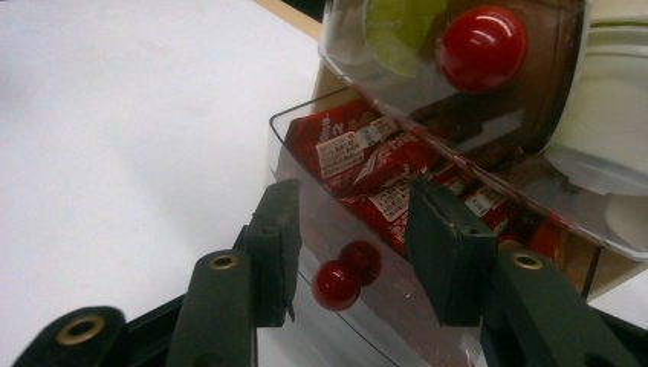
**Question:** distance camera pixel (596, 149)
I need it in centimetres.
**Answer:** 8.1 centimeters

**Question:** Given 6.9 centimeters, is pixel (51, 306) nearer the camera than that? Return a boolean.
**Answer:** False

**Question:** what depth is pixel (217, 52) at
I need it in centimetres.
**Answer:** 31.8 centimeters

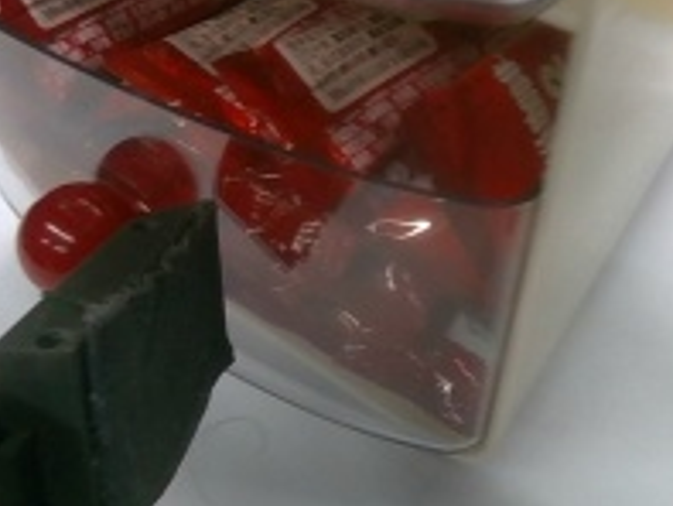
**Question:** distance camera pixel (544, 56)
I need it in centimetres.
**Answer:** 10.3 centimeters

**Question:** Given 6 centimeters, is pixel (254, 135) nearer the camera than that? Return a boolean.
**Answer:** False

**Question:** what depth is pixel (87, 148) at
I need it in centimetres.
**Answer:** 13.3 centimeters

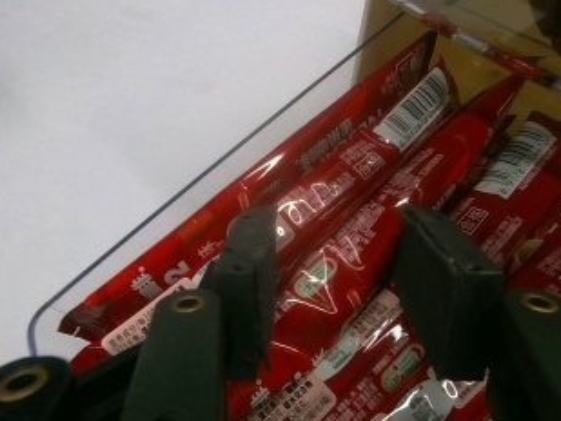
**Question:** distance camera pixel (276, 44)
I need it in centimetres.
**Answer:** 27.7 centimeters

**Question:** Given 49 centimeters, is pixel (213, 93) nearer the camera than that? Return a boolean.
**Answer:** True

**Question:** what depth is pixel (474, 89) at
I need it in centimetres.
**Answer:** 13.7 centimeters

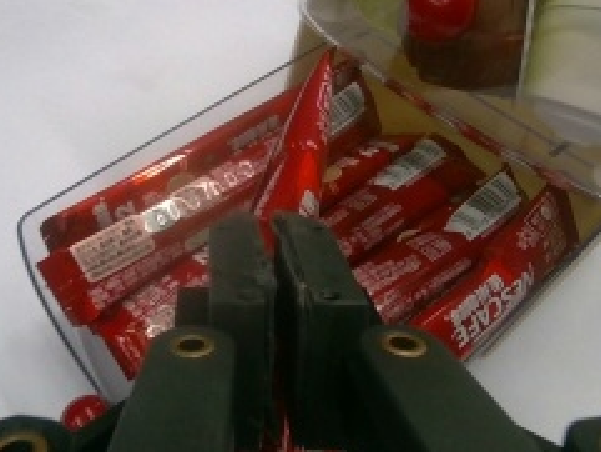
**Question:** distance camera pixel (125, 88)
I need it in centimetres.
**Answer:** 31.6 centimeters

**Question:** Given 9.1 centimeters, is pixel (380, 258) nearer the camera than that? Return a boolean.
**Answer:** False

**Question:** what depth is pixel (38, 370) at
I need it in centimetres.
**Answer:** 19.3 centimeters

